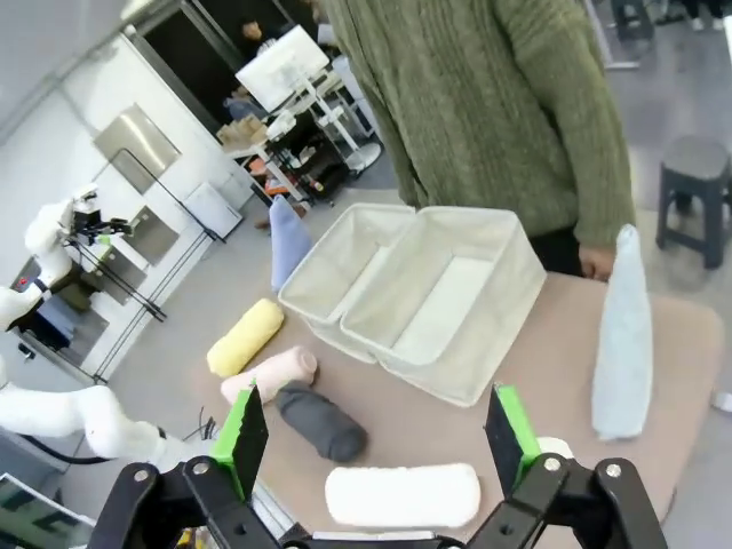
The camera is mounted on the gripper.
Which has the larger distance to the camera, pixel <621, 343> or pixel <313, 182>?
Between pixel <621, 343> and pixel <313, 182>, the one lying at greater depth is pixel <313, 182>.
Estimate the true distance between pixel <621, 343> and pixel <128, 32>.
The segment joining pixel <621, 343> and pixel <128, 32> has a length of 504cm.
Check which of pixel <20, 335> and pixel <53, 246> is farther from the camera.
Of pixel <20, 335> and pixel <53, 246>, the one farther from the camera is pixel <20, 335>.
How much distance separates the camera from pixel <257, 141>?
Pixel <257, 141> sits 322cm from the camera.
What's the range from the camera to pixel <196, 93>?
From the viewpoint of this photo, pixel <196, 93> is 409cm away.
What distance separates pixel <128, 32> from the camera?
The camera is separated from pixel <128, 32> by 340cm.
